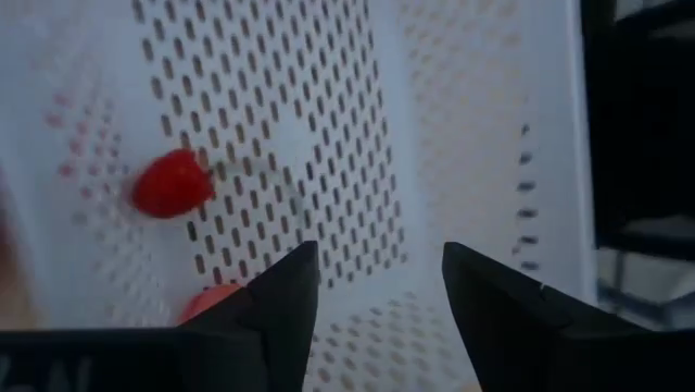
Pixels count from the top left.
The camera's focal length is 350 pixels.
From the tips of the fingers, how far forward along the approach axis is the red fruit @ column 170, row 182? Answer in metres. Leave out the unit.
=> 0.039
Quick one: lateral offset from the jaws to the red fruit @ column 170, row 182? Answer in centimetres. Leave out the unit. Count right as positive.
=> -8.3
